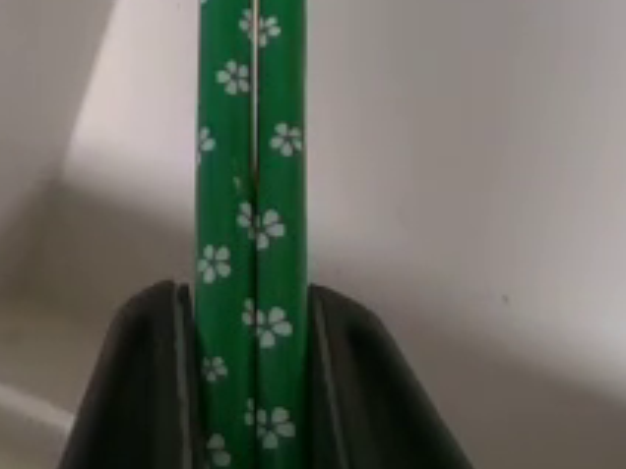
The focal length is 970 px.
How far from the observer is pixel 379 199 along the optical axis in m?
0.43

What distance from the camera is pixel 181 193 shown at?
0.44m

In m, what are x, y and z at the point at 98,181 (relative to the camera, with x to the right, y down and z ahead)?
(-0.099, -0.024, 0.442)

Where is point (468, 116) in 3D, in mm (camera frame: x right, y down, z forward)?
(62, -48, 424)

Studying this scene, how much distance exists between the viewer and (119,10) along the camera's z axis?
43.0cm

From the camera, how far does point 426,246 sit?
1.421 feet

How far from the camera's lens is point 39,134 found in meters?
0.39

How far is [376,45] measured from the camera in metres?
0.42

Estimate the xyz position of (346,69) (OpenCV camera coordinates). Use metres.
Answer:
(0.012, -0.069, 0.427)

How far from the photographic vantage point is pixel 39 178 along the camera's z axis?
41.4cm

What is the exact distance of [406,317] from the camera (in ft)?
1.43

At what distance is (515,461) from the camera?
0.44 metres
